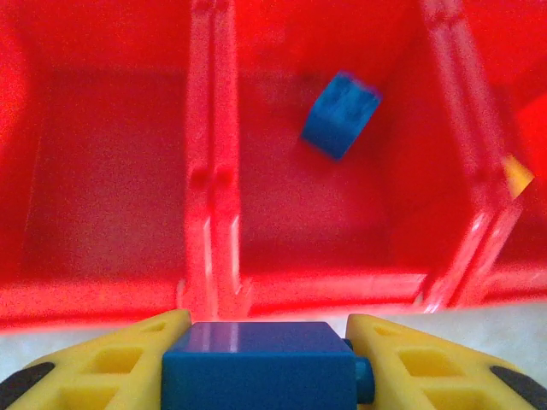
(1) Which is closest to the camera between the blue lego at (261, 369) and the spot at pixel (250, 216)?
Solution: blue lego at (261, 369)
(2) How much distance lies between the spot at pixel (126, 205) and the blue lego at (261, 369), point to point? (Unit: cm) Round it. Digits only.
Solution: 17
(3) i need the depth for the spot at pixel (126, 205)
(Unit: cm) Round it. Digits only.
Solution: 20
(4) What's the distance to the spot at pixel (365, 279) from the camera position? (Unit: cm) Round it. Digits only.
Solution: 16
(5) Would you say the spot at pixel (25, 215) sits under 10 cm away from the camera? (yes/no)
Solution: no
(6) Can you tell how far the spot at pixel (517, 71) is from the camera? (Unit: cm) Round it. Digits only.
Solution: 25
